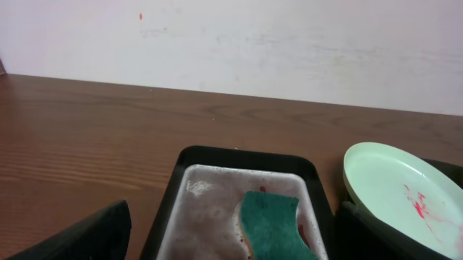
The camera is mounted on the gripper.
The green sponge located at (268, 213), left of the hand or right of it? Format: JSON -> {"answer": "right"}
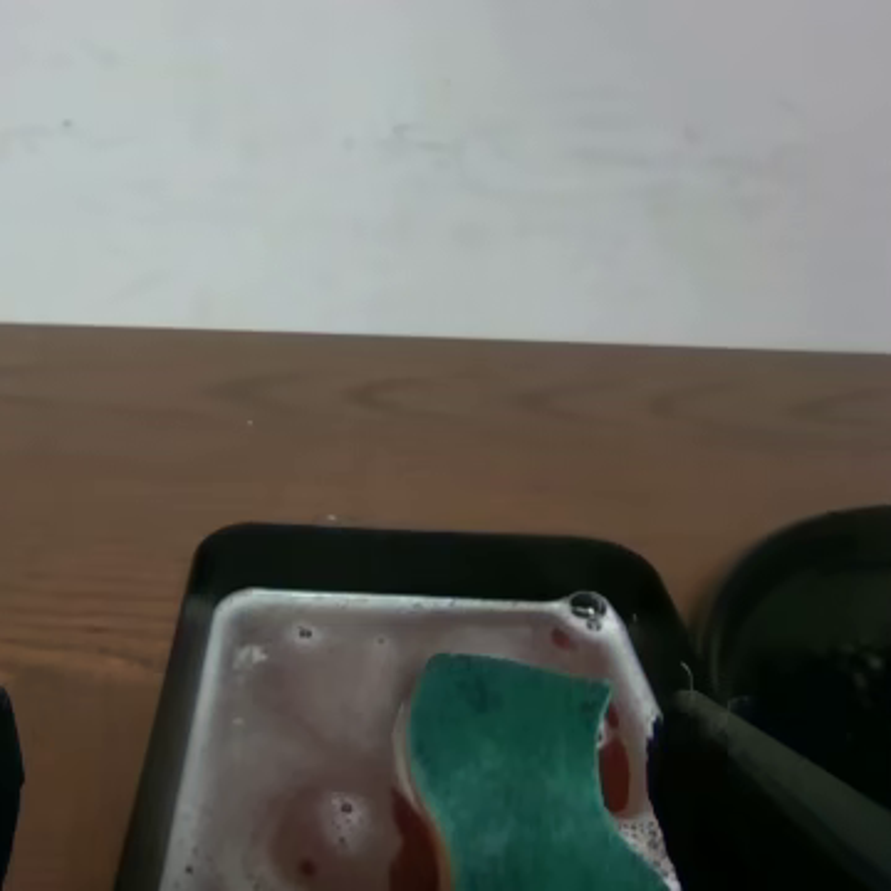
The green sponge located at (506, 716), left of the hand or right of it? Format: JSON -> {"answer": "right"}
